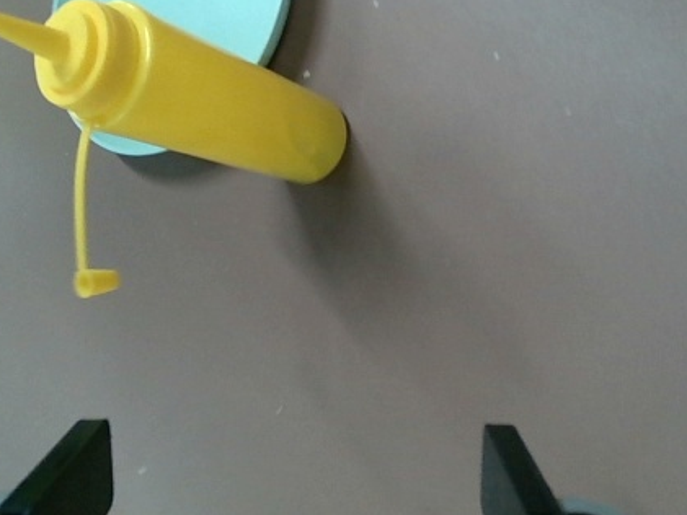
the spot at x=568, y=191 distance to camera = 10.5 inches
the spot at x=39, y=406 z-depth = 17.5 inches
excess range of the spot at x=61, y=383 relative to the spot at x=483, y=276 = 5.9 inches
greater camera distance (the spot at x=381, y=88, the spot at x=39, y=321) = the spot at x=39, y=321
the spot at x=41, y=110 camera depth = 18.2 inches
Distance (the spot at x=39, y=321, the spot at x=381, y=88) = 11.8 inches
